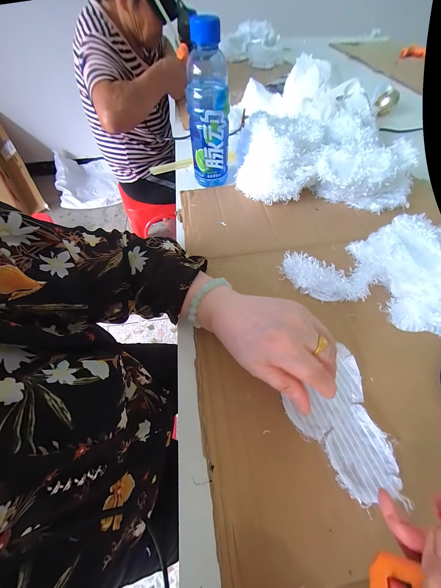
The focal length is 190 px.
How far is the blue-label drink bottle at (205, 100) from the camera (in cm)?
33.5
